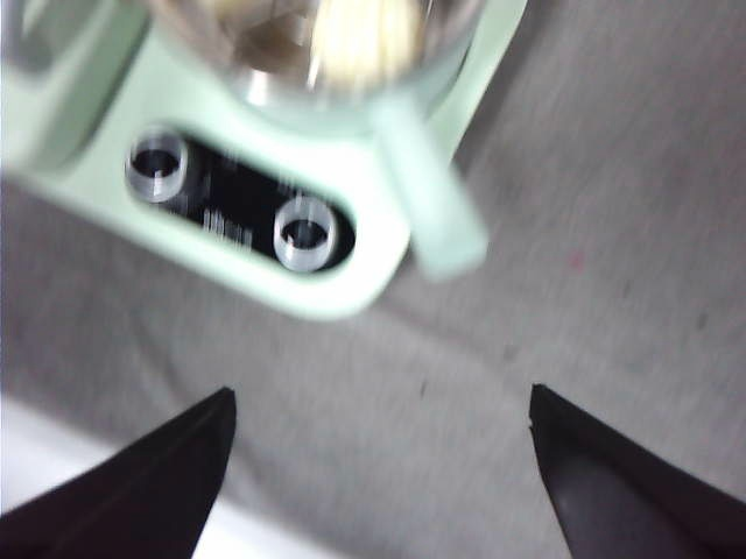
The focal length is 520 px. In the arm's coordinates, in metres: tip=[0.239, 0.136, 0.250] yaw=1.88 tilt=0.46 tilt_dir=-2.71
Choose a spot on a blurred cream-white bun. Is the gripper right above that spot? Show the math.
Blurred cream-white bun: at (361, 35)
Going straight down, the gripper lands at: (400, 351)
Offset right in the picture ≈ -0.017 m
Offset up in the picture ≈ 0.141 m
Picture right, in the arm's axes = (cos(yaw), sin(yaw)) = (cos(1.88), sin(1.88)) = (-0.304, 0.953)
Picture up, in the arm's axes = (-sin(yaw), cos(yaw)) = (-0.953, -0.304)
Move = offset right × picture right + offset up × picture up = -0.017 × (-0.304, 0.953) + 0.141 × (-0.953, -0.304) = (-0.129, -0.059) m
Goal = tip + move = (0.239, 0.136) + (-0.129, -0.059) = (0.110, 0.077) m
Length of the move = √((-0.129)² + (-0.059)²) = 0.142 m
Lined up (within 0.02 m)? 0.142 ≥ 0.02, so no
